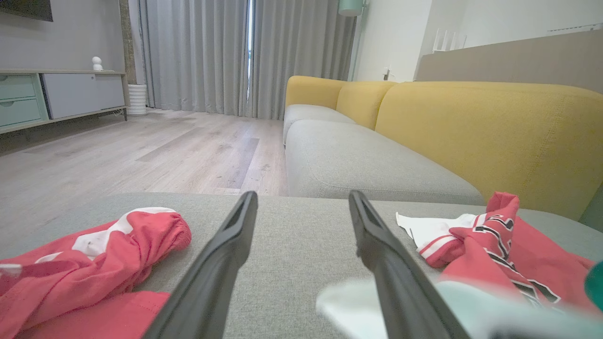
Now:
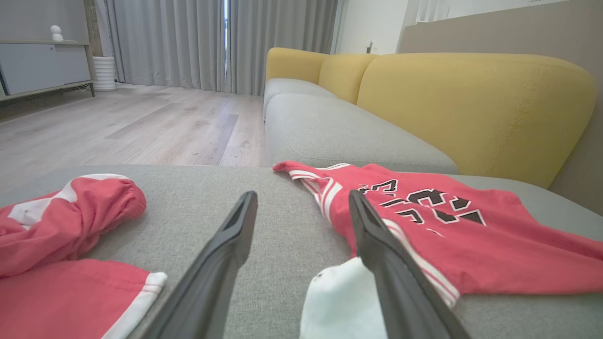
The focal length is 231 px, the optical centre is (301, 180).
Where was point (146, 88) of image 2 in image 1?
[174, 113]
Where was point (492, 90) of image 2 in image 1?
[516, 120]
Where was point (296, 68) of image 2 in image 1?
[315, 94]
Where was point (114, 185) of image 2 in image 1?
[166, 219]
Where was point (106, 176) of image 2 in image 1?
[156, 209]
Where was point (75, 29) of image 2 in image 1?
[112, 59]
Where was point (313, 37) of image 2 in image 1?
[331, 65]
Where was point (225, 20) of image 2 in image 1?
[249, 51]
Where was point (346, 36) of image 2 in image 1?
[364, 64]
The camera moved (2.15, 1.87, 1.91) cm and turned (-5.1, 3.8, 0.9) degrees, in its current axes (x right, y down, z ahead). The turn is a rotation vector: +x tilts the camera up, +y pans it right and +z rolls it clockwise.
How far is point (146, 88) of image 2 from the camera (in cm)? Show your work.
Match in image 1: (174, 113)
Lens distortion: small
With the camera's turn undone = (174, 113) rotated by (5.1, -3.8, -0.9) degrees = (148, 89)
Parallax in x = 148 − 146 = 2 px, too small to triangulate
Depth ≈ 286.4 cm
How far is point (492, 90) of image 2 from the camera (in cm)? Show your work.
Match in image 1: (516, 120)
Lens distortion: too large to triangulate
Depth ≈ 66.9 cm
